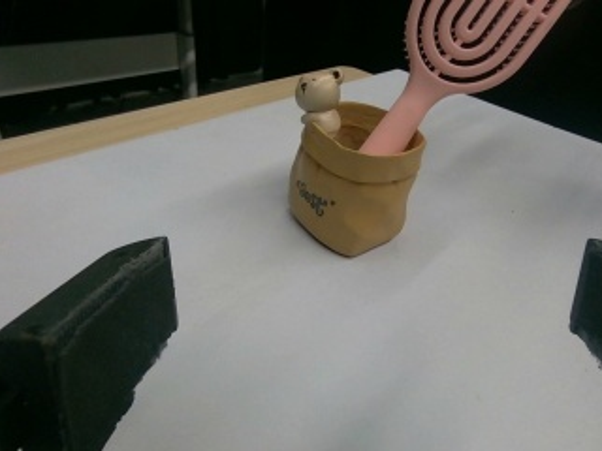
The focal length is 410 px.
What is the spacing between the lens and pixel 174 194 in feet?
1.014

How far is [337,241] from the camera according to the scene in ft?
0.866

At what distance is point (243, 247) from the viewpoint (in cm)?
27.0

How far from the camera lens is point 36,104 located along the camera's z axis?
1.760 meters

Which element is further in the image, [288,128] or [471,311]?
[288,128]

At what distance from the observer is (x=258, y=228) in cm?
28.8

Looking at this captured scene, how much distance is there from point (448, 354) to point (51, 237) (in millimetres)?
244

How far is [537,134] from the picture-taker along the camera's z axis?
487 millimetres

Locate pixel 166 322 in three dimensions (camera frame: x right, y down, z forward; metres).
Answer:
(-0.027, 0.019, 0.084)

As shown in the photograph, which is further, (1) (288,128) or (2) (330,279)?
(1) (288,128)

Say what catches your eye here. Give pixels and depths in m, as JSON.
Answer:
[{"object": "pink hairbrush", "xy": [463, 51], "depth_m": 0.220}, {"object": "small tan pouch-shaped holder", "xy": [354, 185], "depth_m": 0.236}]

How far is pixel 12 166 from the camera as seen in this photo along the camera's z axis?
13.98 inches

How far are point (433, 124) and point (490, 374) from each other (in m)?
0.334

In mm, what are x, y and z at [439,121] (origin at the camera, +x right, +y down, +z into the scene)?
(168, -127, 484)

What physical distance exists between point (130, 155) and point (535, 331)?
1.070 feet

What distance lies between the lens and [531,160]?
0.424 meters

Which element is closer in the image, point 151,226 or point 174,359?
point 174,359

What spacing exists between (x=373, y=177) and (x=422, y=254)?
81 millimetres
